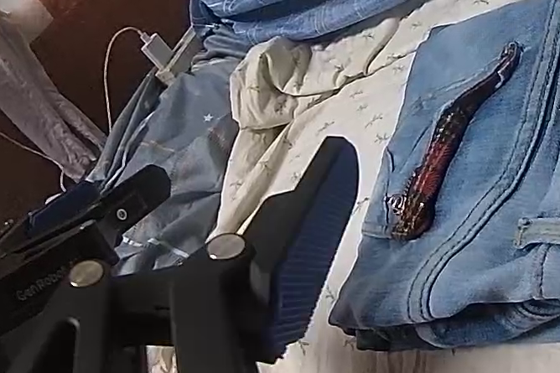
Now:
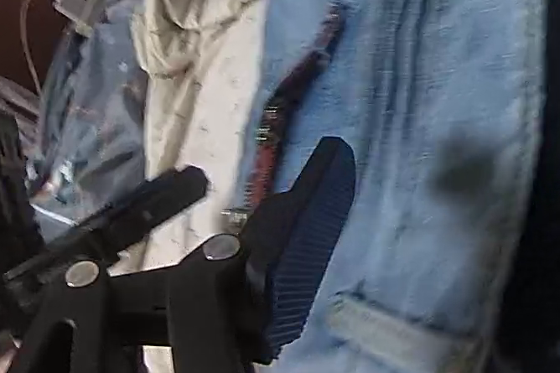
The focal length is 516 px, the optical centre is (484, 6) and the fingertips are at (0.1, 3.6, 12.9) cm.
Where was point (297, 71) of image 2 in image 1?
[475, 90]
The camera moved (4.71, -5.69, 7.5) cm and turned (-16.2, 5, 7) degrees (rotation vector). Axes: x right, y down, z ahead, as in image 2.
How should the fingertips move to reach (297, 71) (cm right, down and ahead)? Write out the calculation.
Match in image 1: (475, 90)
Lens distortion: too large to triangulate
Depth ≈ 19.8 cm
Right of the camera ≈ -7.6 cm
Down from the camera ≈ 2.6 cm
Offset = (right, down, depth) − fingertips = (-7.6, 2.6, 19.8) − (0.1, 3.6, 12.9) = (-7.7, -1.0, 6.9) cm
Would the fingertips close on that exact spot? no
